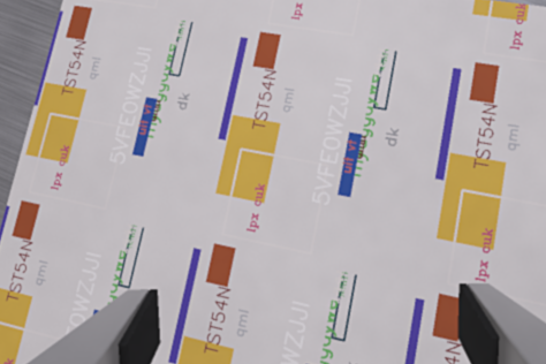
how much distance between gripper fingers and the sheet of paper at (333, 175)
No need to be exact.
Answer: 11 centimeters
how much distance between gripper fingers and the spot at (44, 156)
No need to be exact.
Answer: 19 centimeters
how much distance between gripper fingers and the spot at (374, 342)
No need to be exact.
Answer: 11 centimeters
